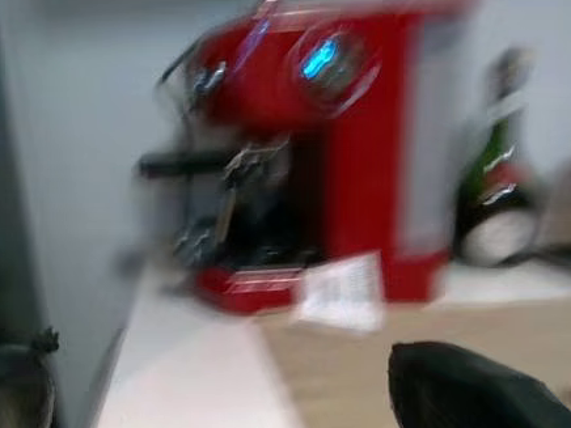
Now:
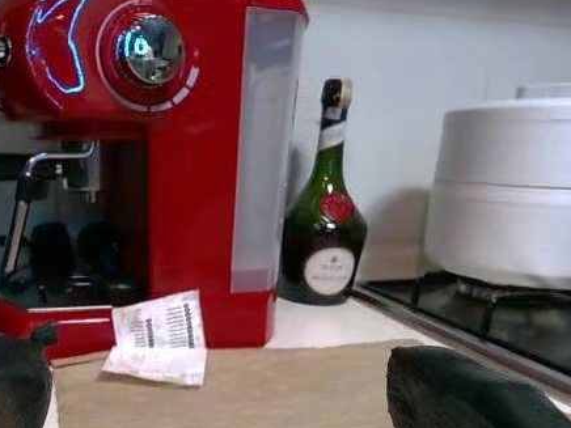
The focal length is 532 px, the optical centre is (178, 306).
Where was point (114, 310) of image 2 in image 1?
[305, 271]
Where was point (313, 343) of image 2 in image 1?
[484, 300]
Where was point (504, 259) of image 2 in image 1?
out of view
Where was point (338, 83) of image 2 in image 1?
[516, 52]
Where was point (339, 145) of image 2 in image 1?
[518, 111]
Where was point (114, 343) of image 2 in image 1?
[306, 297]
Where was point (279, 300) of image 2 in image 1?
[454, 262]
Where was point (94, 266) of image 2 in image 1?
[283, 238]
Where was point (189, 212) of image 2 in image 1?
[367, 188]
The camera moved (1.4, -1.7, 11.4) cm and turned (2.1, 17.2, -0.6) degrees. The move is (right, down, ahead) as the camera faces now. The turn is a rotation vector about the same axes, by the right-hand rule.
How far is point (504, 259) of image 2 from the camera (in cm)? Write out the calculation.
Same point in image 1: out of view, so can't triangulate
Depth ~ 51.0 cm
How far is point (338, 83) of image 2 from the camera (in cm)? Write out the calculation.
Same point in image 1: (516, 52)
Lens distortion: small
With the camera's turn undone = (516, 52) rotated by (-2.1, -17.2, 0.6) degrees = (322, 108)
Shift in y = 108 - 83 = 25 px
Pixels from centre = 108 - 306 = -198 px
Depth = (focal length * move down - pixels from centre * move ahead) / shift = (532 * (-1.7) - (-198) * 11.4) / 25 = (-904.4 - (-2257.2)) / 25 = 1352.8 / 25 = 54.1 cm
